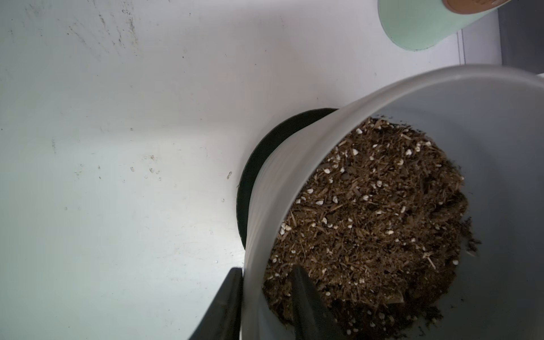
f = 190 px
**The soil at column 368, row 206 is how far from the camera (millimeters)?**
About 140 millimeters

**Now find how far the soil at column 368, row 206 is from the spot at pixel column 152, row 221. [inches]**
About 9.5 inches

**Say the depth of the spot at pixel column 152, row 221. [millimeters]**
About 237 millimeters

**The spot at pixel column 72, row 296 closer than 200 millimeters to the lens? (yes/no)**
No

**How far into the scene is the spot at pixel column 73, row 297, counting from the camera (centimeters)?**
About 23.6 centimeters

